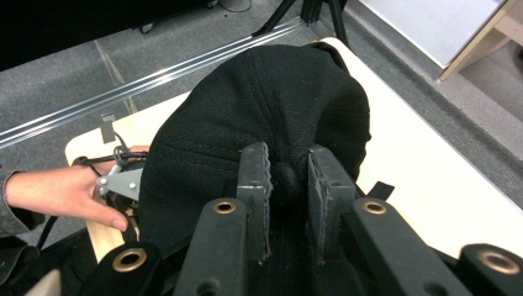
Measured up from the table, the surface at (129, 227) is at 7.5 centimetres.
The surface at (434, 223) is 0.0 centimetres above the table.
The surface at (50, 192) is 9.7 centimetres above the table.
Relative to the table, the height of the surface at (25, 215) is 4.8 centimetres.
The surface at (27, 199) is 9.5 centimetres above the table.
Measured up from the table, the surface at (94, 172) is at 10.3 centimetres.
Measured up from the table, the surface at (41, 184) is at 10.0 centimetres.
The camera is 41.4 centimetres above the table.
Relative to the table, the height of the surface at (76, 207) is 9.1 centimetres.
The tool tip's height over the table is 31.2 centimetres.
